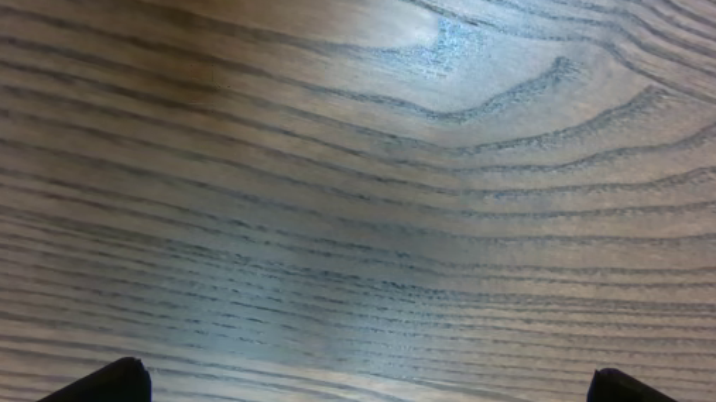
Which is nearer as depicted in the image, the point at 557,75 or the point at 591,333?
the point at 557,75

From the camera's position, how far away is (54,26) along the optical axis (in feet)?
0.40

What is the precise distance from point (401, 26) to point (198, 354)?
0.414ft

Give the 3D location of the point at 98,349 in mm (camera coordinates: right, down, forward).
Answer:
(-88, 51, 156)

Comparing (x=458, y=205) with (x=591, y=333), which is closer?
(x=458, y=205)

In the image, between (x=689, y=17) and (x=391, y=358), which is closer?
(x=689, y=17)

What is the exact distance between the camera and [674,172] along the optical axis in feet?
0.48

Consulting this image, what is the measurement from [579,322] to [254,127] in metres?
0.13

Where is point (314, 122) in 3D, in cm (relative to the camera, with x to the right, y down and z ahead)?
(-1.2, -2.3, 13.4)

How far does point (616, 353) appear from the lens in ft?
0.56

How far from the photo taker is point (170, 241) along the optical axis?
5.66 inches

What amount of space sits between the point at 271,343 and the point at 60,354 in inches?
2.81

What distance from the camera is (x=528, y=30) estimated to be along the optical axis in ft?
0.42

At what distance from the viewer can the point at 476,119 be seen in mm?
136

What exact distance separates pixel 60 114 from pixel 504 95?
125mm

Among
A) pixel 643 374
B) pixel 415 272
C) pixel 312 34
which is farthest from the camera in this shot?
pixel 643 374

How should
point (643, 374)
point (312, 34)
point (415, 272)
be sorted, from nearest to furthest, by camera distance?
point (312, 34)
point (415, 272)
point (643, 374)

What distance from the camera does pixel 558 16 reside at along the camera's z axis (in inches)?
5.01

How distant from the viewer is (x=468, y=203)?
0.15 meters

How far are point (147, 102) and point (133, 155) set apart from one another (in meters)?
0.02

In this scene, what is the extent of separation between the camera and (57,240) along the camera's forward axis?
14.1 centimetres

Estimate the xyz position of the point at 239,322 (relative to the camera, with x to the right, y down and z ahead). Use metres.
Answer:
(-0.040, 0.041, 0.156)
